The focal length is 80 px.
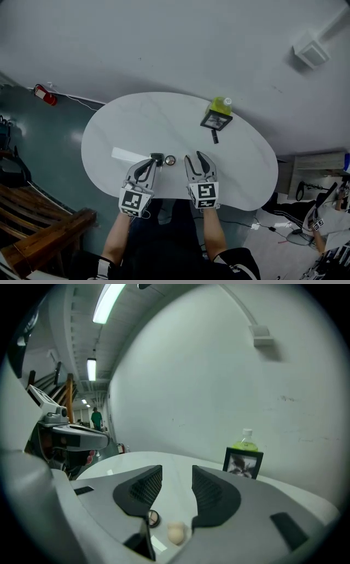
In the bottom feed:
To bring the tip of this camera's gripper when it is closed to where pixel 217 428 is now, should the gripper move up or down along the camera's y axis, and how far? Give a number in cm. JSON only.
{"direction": "up", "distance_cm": 3.1}

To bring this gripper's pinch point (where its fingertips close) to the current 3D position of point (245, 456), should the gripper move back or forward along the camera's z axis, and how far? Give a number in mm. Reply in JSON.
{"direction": "forward", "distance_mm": 91}

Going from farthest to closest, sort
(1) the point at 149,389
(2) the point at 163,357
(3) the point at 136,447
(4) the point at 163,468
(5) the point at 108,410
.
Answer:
(5) the point at 108,410, (3) the point at 136,447, (1) the point at 149,389, (2) the point at 163,357, (4) the point at 163,468

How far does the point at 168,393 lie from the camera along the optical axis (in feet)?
1.787

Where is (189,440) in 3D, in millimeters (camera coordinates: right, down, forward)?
(77, 92, 483)

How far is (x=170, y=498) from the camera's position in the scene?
0.730 ft

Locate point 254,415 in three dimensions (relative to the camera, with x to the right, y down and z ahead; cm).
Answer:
(30.8, -3.6, 25.9)

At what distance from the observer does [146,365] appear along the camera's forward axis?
0.681m

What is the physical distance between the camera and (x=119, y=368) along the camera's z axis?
130.3 centimetres

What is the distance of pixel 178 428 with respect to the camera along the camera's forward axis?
20.86 inches

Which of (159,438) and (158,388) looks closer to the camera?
(158,388)

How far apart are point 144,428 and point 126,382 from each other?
87.5 centimetres

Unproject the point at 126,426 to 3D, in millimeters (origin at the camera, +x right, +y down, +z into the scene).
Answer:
(-876, 32, 1292)

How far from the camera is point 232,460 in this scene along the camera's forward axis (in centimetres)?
22.1

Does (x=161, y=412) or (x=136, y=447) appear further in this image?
(x=136, y=447)

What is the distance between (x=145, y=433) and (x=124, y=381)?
1.005 meters

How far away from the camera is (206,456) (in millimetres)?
421

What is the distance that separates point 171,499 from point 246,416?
1.363ft

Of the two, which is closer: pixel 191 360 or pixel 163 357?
pixel 191 360

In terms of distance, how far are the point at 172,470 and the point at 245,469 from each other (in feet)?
0.984

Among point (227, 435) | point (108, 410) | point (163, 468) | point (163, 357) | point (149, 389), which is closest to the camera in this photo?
point (227, 435)

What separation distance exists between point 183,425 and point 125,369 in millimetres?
1388

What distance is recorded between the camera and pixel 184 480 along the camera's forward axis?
0.296 m

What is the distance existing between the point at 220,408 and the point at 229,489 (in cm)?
36.2

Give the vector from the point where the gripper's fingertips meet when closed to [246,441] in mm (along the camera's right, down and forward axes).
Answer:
(238, 4, 119)

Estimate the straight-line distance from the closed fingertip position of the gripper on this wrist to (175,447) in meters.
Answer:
0.478

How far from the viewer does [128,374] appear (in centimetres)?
100.7
